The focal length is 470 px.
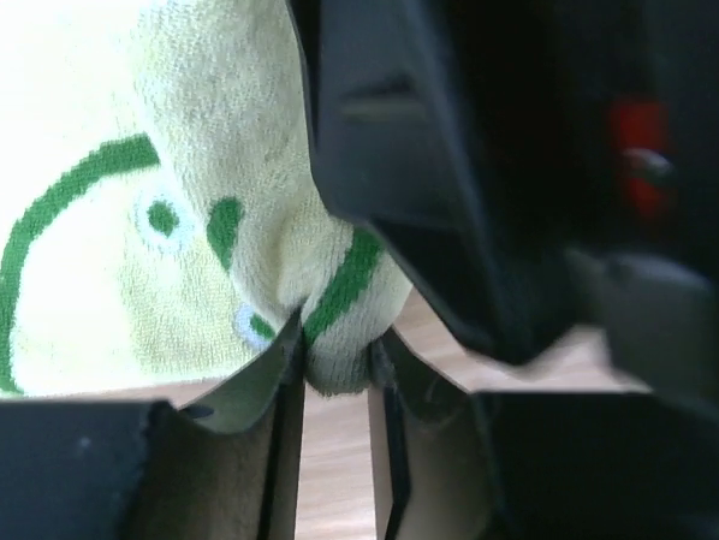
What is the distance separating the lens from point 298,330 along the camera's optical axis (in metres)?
0.128

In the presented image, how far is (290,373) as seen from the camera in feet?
0.340

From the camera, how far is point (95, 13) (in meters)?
0.131

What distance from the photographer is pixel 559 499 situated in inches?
1.25

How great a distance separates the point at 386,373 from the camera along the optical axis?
10.2cm

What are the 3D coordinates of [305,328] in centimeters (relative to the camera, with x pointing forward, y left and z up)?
(13.1, 1.5, -1.6)

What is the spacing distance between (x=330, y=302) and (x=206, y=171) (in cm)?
5.1

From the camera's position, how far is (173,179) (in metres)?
0.138

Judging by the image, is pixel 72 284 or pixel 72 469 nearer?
pixel 72 469

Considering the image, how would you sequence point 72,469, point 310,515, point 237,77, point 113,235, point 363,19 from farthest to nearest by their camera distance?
point 310,515
point 113,235
point 237,77
point 363,19
point 72,469

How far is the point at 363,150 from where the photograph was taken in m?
0.082

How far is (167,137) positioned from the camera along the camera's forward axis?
132 mm

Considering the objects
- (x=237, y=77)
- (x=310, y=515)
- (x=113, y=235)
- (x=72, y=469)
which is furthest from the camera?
(x=310, y=515)

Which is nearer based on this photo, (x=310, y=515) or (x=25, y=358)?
(x=25, y=358)

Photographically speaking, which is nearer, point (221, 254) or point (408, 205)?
point (408, 205)

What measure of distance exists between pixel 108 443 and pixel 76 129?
14.3 cm

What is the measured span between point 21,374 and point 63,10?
121 mm

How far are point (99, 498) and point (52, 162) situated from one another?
0.491 ft

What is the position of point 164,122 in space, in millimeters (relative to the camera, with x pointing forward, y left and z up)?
(131, 55, 42)

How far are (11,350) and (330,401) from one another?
11.3 centimetres

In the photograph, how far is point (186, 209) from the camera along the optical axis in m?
0.141

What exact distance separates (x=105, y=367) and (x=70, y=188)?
0.061 metres

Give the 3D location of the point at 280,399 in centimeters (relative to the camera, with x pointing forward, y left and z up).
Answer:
(8.9, 1.5, -2.4)
